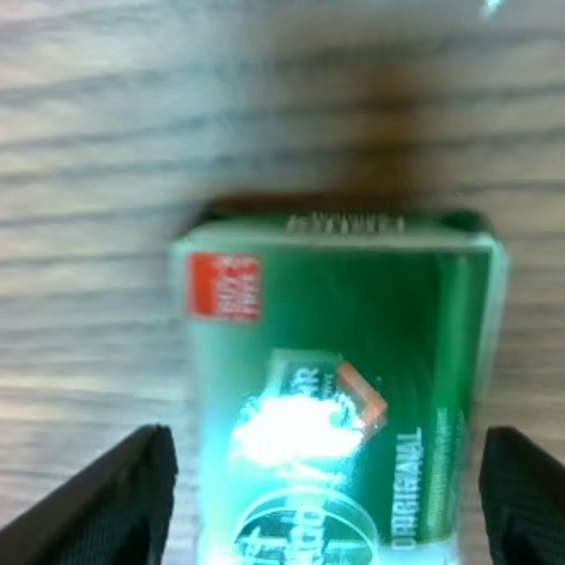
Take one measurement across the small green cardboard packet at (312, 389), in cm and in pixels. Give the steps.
Actual size ≈ 4.7 cm
Endpoints: (200, 390), (473, 388)
Size in the image = √((473 - 200)² + (390 - 388)²) = 273 px
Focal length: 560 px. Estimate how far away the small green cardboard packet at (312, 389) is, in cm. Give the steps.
Depth = focal length × actual size / size in the image = 560 × 4.7 / 273 = 9.6 cm
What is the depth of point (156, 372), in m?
0.127
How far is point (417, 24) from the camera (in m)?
0.100
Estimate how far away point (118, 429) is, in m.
0.133
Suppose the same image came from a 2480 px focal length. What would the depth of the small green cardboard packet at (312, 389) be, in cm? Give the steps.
Depth = focal length × actual size / size in the image = 2480 × 4.7 / 273 = 42.7 cm
